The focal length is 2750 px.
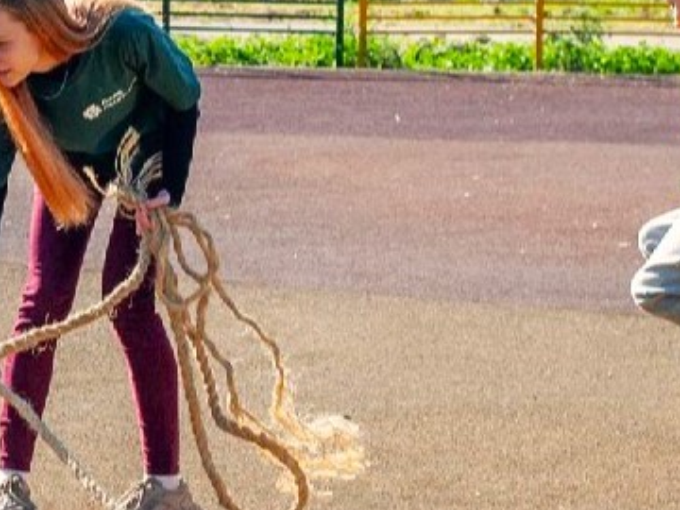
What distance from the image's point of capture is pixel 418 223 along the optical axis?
41.1 ft

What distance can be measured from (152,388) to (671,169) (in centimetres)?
821

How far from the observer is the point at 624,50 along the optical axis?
20.7m

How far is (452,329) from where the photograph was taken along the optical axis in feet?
32.0

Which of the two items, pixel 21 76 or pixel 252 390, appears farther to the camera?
pixel 252 390

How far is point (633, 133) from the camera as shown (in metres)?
16.7

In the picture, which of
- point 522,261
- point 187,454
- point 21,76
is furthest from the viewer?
point 522,261

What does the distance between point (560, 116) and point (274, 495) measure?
34.3 ft

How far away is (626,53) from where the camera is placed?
67.8 ft

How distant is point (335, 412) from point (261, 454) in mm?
589

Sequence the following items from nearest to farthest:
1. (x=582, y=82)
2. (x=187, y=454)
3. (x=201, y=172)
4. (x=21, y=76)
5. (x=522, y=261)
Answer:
(x=21, y=76)
(x=187, y=454)
(x=522, y=261)
(x=201, y=172)
(x=582, y=82)

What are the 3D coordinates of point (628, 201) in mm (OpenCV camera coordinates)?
(1400, -264, 13481)

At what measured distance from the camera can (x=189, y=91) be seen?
6674mm

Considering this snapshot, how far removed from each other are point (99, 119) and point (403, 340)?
307 centimetres

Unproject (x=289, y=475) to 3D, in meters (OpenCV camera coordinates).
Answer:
(-0.13, 0.56, 7.02)

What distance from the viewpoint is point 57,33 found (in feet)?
20.9

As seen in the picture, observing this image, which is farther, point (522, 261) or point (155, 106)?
point (522, 261)

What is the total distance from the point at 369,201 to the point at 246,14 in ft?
29.8

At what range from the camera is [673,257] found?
21.4 feet

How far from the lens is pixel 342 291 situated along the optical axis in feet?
34.6

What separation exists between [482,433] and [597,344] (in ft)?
4.98

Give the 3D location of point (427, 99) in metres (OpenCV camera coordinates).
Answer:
(0.60, -1.06, 18.66)
